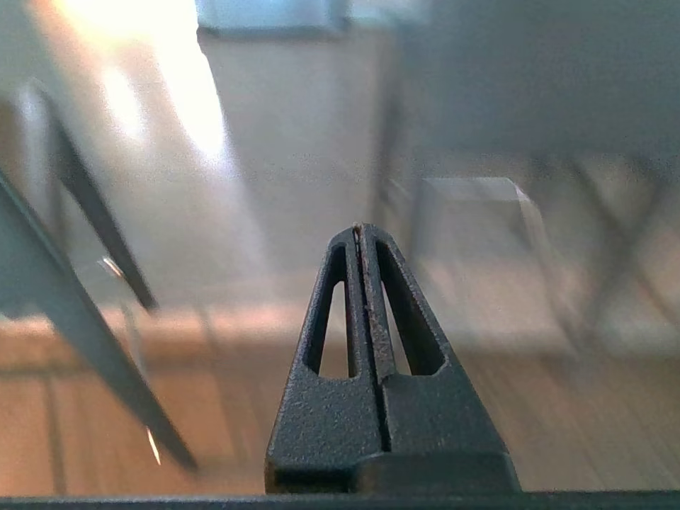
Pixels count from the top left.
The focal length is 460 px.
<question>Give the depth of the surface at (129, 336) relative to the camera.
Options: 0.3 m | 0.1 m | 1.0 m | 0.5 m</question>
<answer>1.0 m</answer>
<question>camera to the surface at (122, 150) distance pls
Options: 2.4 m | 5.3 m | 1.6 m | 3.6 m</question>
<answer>1.6 m</answer>
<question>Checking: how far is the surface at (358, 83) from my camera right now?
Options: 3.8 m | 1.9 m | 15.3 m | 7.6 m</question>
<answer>1.9 m</answer>
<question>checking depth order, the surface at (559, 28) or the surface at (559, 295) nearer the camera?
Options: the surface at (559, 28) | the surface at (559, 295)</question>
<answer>the surface at (559, 28)</answer>
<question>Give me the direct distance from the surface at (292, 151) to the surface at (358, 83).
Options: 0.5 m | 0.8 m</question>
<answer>0.5 m</answer>
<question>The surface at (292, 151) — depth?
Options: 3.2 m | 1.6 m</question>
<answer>1.6 m</answer>
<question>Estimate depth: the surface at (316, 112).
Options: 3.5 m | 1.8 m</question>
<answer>1.8 m</answer>
